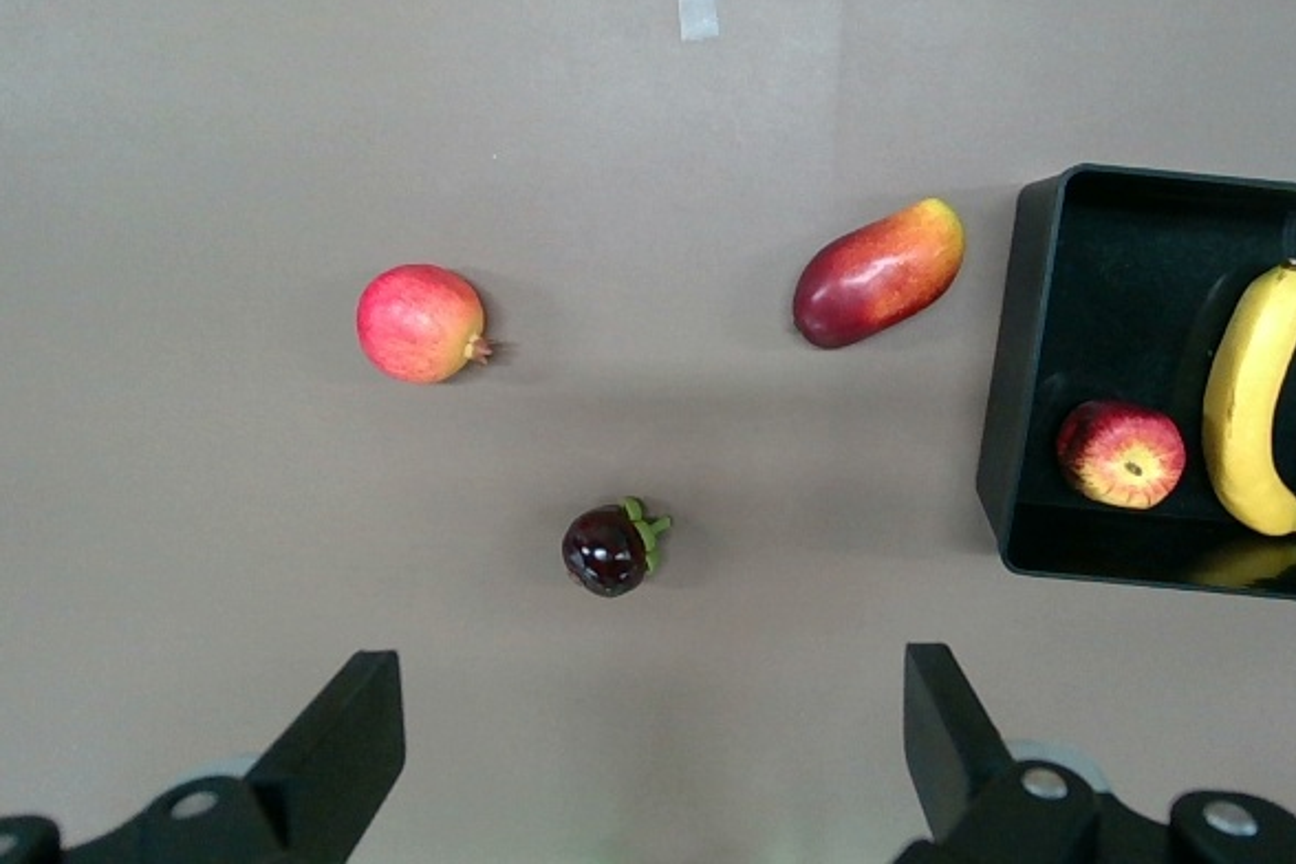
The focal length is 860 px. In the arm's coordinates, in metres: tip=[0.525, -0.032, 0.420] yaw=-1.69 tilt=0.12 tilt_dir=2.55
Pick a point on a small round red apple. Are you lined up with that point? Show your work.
Small round red apple: at (1118, 446)
Spot straight below the gripper: (730, 316)
Error right in the image ≈ 0.243 m
Error up in the image ≈ -0.075 m
Image right, in the arm's axes = (cos(yaw), sin(yaw)) = (cos(-1.69), sin(-1.69)) = (-0.119, -0.993)
Image up, in the arm's axes = (-sin(yaw), cos(yaw)) = (0.993, -0.119)
Move = error right × image right + error up × image up = 0.243 × (-0.119, -0.993) + (-0.075) × (0.993, -0.119) = (-0.103, -0.232) m
New position = tip + move = (0.525, -0.032) + (-0.103, -0.232) = (0.422, -0.264) m
Length of the move = √((-0.103)² + (-0.232)²) = 0.254 m
Lined up (within 0.02 m)? 0.254 ≥ 0.02, so no
